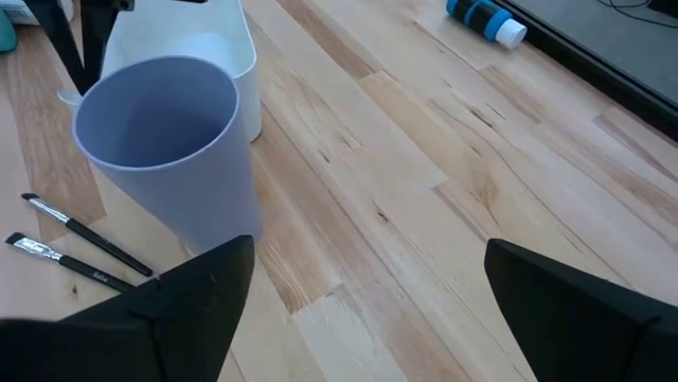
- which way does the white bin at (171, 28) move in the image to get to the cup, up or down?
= down
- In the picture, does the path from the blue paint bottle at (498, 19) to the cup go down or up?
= down
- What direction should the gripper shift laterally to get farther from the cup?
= right
